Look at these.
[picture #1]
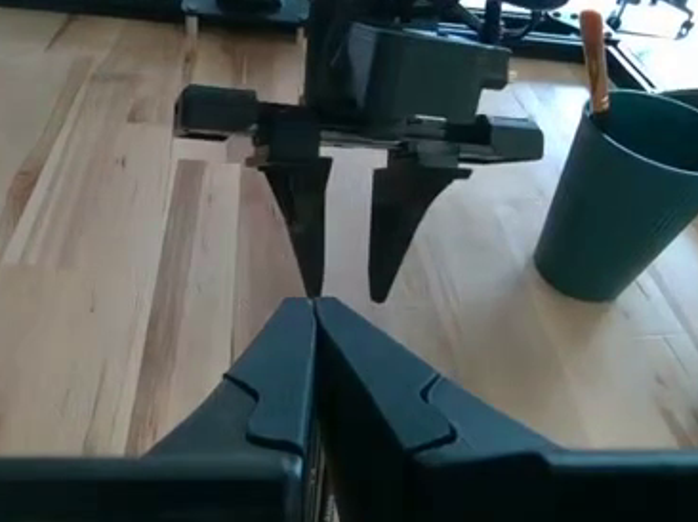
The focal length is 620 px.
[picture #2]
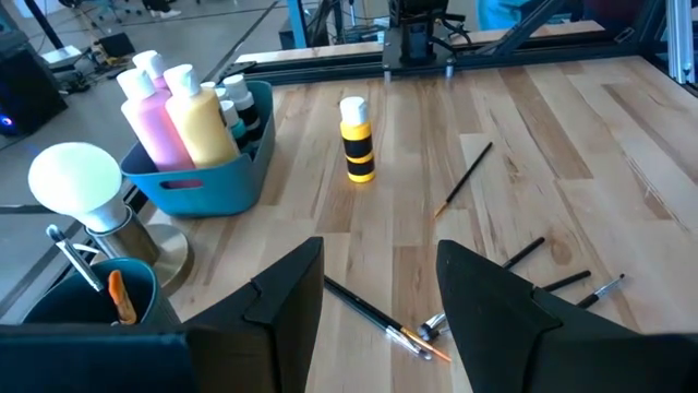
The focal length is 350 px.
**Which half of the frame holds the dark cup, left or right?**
left

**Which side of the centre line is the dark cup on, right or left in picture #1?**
right

